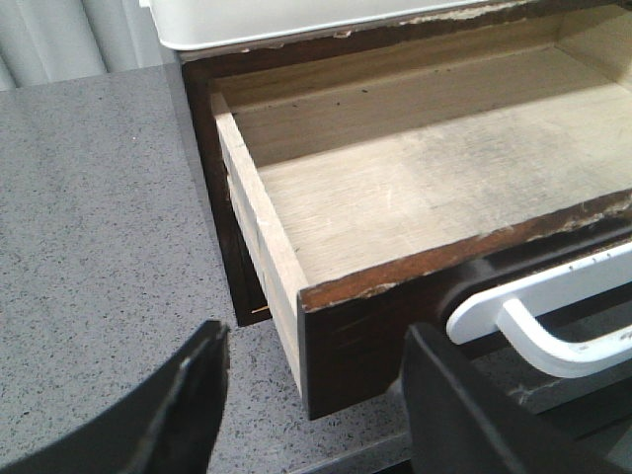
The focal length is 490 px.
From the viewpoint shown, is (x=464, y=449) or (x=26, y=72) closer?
(x=464, y=449)

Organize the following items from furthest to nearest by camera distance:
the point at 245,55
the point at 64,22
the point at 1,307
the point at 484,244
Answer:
1. the point at 64,22
2. the point at 1,307
3. the point at 245,55
4. the point at 484,244

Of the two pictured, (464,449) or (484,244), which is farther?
(484,244)

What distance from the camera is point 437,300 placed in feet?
0.562

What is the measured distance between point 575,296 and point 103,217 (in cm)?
41.7

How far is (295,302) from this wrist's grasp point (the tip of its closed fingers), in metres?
0.051

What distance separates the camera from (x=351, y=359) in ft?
0.576

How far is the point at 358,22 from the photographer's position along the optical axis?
0.261 metres

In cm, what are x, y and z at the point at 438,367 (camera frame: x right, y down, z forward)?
(2.3, 2.8, 9.0)

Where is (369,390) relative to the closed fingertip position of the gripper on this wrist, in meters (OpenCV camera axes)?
(0.022, 0.037, 0.081)

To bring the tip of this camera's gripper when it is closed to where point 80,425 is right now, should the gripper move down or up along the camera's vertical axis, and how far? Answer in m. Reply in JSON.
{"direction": "down", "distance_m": 0.102}

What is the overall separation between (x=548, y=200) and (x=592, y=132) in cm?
8.7

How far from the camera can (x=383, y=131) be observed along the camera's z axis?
346 millimetres

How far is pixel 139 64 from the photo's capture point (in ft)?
2.395

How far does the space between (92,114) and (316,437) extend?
50.6 cm

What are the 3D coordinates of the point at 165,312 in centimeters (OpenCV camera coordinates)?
(-11.9, 7.5, 38.6)

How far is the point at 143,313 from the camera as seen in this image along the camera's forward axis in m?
0.385

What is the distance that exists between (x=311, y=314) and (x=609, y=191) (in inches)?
9.23

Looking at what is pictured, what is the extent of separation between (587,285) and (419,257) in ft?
0.265

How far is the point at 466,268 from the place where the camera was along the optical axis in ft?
0.541

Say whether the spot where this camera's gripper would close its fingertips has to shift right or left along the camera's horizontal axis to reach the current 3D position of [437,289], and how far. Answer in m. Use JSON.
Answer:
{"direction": "right", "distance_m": 0.042}

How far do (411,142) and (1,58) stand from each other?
613mm

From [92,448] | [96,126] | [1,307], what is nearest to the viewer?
[92,448]

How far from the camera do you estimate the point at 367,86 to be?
384mm

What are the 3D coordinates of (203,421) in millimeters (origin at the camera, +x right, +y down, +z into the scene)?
(-21, 38, 92)

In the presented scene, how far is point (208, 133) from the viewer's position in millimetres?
262

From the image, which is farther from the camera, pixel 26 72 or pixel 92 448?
pixel 26 72
